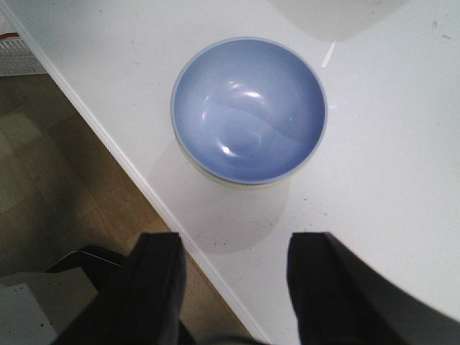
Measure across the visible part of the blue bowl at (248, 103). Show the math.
Real size ≈ 13.5 cm
Opposite edges: (194, 57), (301, 164)
Size in the image = √((301 − 194)² + (164 − 57)²) = 151 px
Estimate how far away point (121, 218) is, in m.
1.237
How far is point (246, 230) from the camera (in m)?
0.346
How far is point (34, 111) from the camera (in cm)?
140.2
